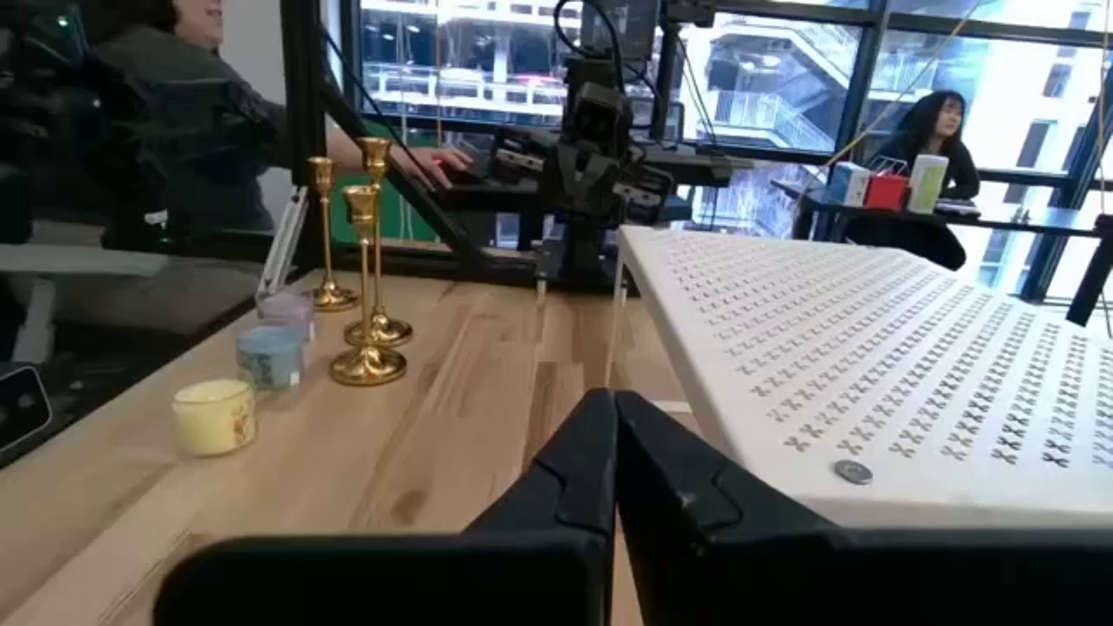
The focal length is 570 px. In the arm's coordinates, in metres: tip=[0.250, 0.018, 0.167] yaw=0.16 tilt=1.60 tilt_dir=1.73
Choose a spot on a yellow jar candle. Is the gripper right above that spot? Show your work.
Yellow jar candle: pixel (214, 406)
Where the gripper would land: below the picture
Offset right in the picture ≈ -0.230 m
Offset up in the picture ≈ 0.226 m
Picture right, in the arm's axes = (cos(yaw), sin(yaw)) = (cos(0.16), sin(0.16)) = (0.987, 0.159)
Picture up, in the arm's axes = (-sin(yaw), cos(yaw)) = (-0.159, 0.987)
Move = offset right · picture right + offset up · picture up = -0.230 · (0.987, 0.159) + 0.226 · (-0.159, 0.987) = (-0.263, 0.186) m
New position = tip + move = (0.250, 0.018) + (-0.263, 0.186) = (-0.013, 0.204) m
Distance to move = √((-0.263)² + 0.186²) = 0.322 m
Lined up (within 0.02 m)? 0.322 ≥ 0.02, so no
